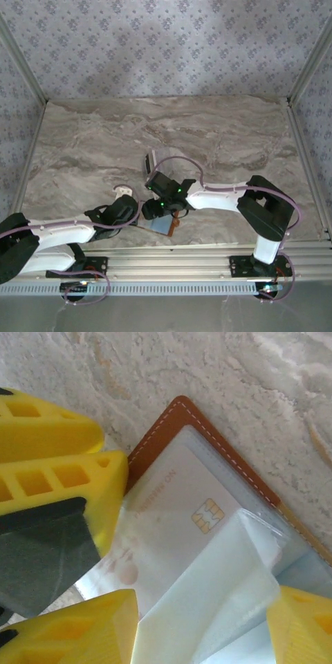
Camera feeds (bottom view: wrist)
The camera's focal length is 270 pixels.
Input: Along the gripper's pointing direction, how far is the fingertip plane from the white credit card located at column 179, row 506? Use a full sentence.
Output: The fingertips would draw even with the white credit card located at column 179, row 506 after a forward move of 2.3 centimeters.
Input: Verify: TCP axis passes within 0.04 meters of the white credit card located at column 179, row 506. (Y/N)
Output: Y
